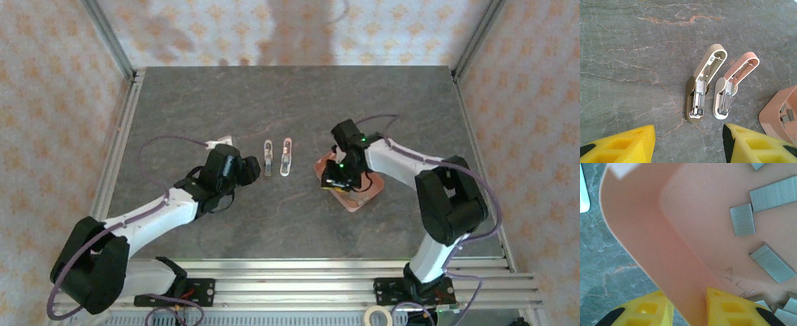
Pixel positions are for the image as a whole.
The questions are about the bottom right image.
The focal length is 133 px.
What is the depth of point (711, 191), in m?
0.085
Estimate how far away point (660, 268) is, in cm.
7.7
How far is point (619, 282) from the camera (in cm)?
16.9
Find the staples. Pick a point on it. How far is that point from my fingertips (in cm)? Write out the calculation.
Where the fingertips would meet: pixel (690, 293), depth: about 9.3 cm
Staples: pixel (742, 219), depth: about 8.2 cm
Ahead = object depth - fingertip depth = 8.2 - 9.3 = -1.1 cm
Right of the fingertips: about 3.2 cm
Down from the fingertips: about -5.0 cm
Distance = sqrt(ahead^2 + right^2 + down^2) = sqrt((-1.1)^2 + 3.2^2 + (-5.0)^2) = 6.0 cm
